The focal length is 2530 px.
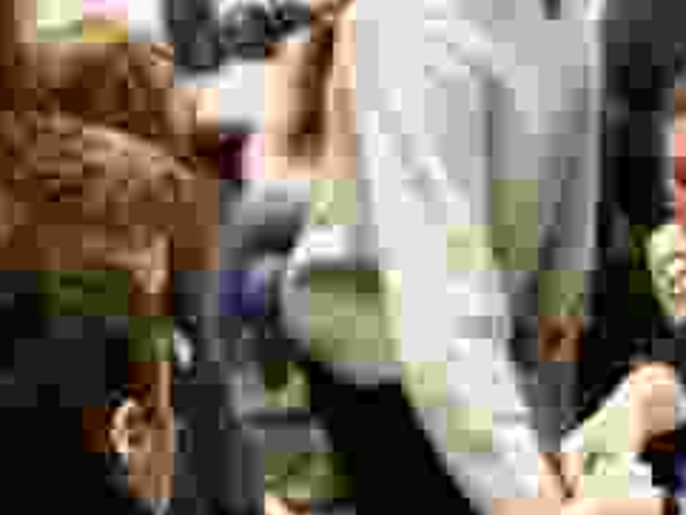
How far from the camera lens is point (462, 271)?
2491mm

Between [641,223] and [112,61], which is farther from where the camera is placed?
[641,223]

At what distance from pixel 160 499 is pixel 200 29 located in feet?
15.0

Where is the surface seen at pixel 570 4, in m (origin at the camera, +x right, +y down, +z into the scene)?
(0.24, -0.27, 2.64)

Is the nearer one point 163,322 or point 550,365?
point 163,322

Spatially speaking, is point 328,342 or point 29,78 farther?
point 328,342

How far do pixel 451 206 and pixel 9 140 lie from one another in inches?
34.6

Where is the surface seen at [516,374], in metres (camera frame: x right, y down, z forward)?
(0.18, 0.12, 2.58)

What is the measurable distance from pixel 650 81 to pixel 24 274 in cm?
357

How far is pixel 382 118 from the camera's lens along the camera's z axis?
2.49 meters

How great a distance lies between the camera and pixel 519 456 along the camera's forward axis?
246 centimetres

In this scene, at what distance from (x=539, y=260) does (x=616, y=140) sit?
145 cm

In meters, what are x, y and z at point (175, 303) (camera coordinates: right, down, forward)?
(-0.12, 0.03, 1.87)

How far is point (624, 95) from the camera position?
4.92 m

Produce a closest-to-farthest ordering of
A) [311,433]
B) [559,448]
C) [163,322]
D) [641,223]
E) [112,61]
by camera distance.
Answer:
[163,322]
[112,61]
[559,448]
[641,223]
[311,433]

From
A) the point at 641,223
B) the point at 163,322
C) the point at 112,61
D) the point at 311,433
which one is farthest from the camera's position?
the point at 311,433

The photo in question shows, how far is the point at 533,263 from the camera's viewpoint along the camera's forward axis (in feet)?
8.58

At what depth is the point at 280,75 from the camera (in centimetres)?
358

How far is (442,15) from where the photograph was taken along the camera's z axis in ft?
8.18

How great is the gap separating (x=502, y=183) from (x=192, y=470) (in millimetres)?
650

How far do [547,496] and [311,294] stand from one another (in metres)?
0.37

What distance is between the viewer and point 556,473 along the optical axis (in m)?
2.49

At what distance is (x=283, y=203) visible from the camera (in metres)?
5.11
